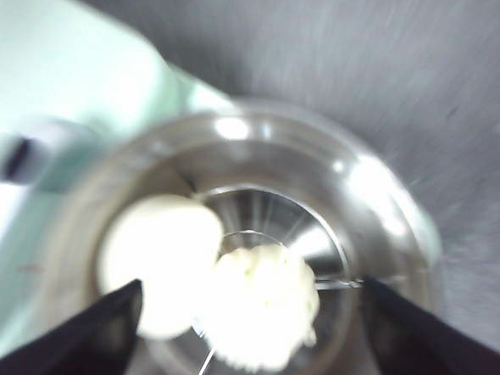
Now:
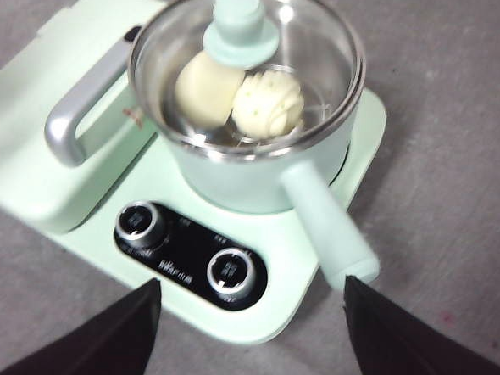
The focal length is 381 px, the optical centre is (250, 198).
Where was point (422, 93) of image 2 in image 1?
[488, 163]
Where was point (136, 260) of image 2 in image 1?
out of view
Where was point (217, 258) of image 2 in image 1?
out of view
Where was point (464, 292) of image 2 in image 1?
out of view
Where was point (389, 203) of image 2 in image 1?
hidden
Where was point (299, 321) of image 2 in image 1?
out of view
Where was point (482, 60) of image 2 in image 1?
out of view
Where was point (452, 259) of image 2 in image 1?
out of view
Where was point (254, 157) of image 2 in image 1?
out of view
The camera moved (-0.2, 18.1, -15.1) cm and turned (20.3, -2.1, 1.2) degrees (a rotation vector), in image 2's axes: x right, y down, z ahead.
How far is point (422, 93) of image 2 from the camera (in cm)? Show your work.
In image 1: (488, 163)
Lens distortion: small
Without the rotation = (488, 163) rotated by (-20.3, 2.1, -1.2) degrees = (516, 296)
Disparity in y = 296 - 93 = 203 px
Pixels from centre = 296 - 198 = 98 px
Depth = (focal length * move down - pixels from centre * move ahead) / disparity = (381 * 18.1 - 98 * (-15.1)) / 203 = (6896.1 - (-1479.8)) / 203 = 8375.9 / 203 = 41.3 cm
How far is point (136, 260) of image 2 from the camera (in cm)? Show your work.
In image 1: out of view, so can't triangulate
Depth by eye: about 29.8 cm
